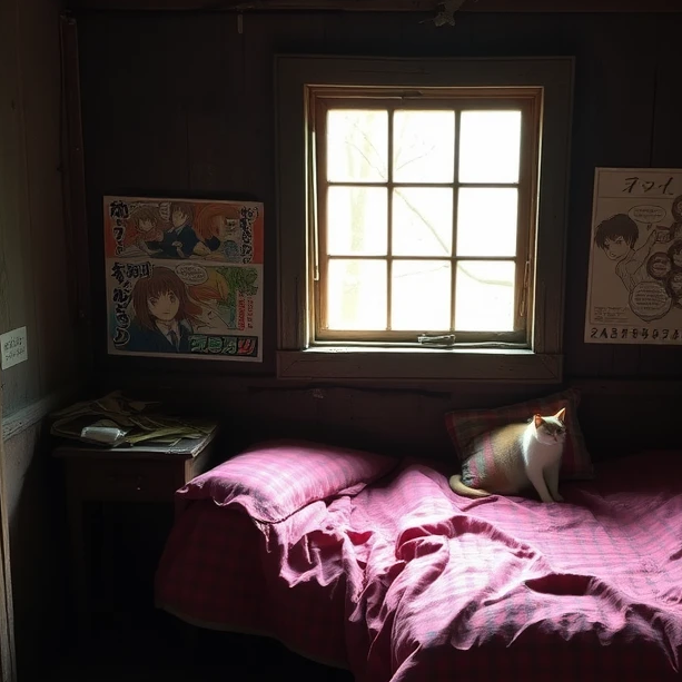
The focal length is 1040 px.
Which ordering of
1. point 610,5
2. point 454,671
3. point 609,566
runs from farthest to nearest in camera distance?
point 610,5
point 609,566
point 454,671

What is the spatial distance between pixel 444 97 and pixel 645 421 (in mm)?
1362

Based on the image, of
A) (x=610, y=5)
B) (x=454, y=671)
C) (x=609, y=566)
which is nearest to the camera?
(x=454, y=671)

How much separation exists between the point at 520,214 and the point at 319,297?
79 cm

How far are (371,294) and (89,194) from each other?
1.06 metres

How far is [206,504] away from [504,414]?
110cm

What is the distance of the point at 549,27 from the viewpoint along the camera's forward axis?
11.7ft

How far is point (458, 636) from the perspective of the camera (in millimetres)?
2469

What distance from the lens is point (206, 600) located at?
3.13 meters

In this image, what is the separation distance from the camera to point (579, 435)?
11.8ft

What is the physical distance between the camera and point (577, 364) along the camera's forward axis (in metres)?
3.71

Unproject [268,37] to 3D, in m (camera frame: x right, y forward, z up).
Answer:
(-0.24, 3.67, 1.04)

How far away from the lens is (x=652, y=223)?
11.8 feet

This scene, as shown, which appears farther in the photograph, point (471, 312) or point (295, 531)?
point (471, 312)

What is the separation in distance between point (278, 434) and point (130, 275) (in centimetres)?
78

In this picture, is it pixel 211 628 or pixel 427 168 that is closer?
pixel 211 628

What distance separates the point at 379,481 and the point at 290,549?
64 centimetres

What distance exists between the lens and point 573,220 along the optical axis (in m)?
3.64

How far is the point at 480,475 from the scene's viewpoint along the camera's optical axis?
11.4 ft

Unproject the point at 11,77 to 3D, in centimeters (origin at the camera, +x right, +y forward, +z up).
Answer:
(-98, 325, 79)

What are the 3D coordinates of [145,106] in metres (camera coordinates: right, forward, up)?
(-0.68, 3.75, 0.82)

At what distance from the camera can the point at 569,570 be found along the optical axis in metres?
2.78
